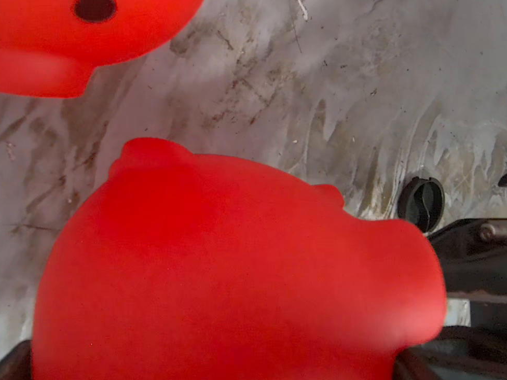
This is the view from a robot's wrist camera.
In the approach direction, what's the distance between the fingertips and the loose small black plug seen at (420, 202)? Answer: 12.2 centimeters
Tell me which way, left or right, the TCP should go for the loose small black plug seen at (420, 202). Answer: right
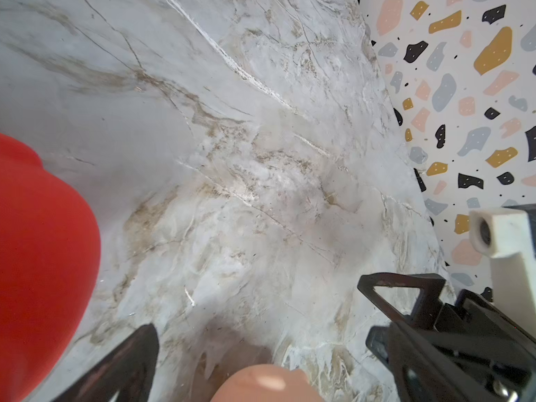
In the approach direction, what's the distance between the fingertips and the red piggy bank seen at (9, 256)? Answer: 0.8 centimeters
Tell me which way, left or right, the TCP should go for the red piggy bank seen at (9, 256). Answer: left
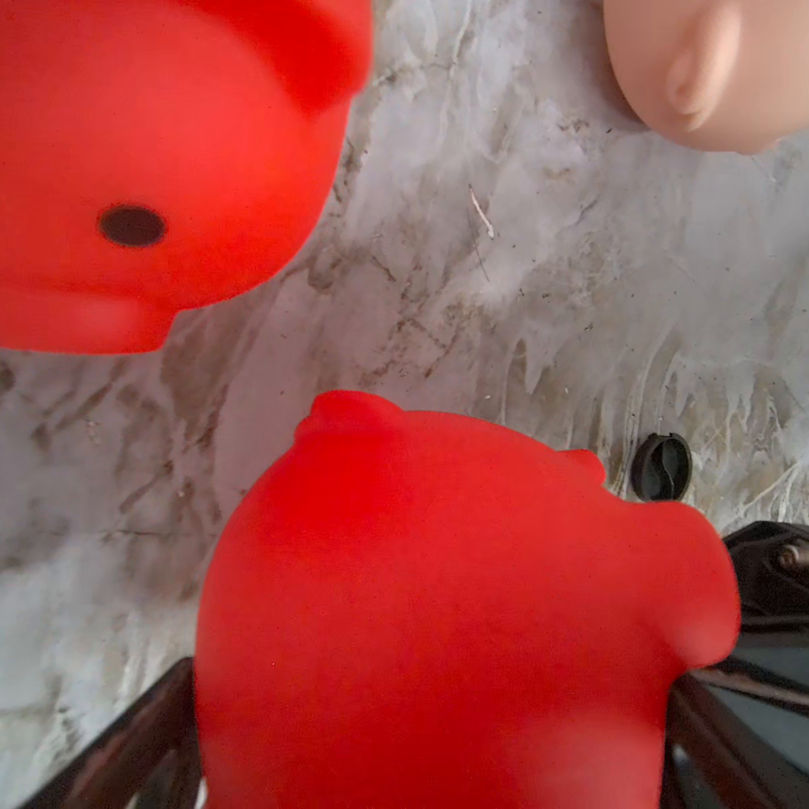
In the approach direction, what's the distance between the fingertips and the loose round plug? Answer: 12.5 centimeters
Tell me which way, left or right, the TCP should go for the loose round plug. Answer: right
